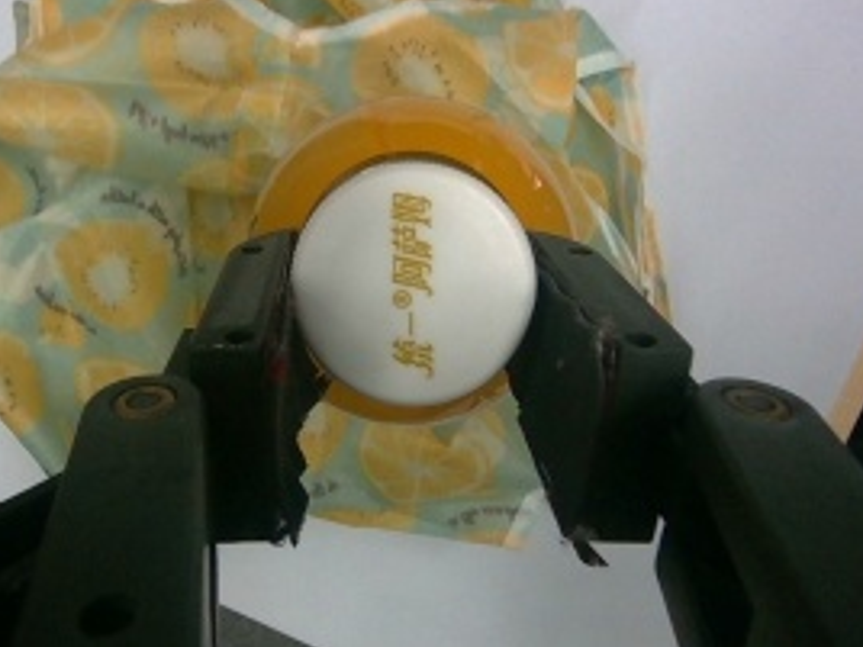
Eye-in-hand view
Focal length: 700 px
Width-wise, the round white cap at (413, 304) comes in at 3.2 cm.
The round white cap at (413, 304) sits 9.0 cm from the camera.
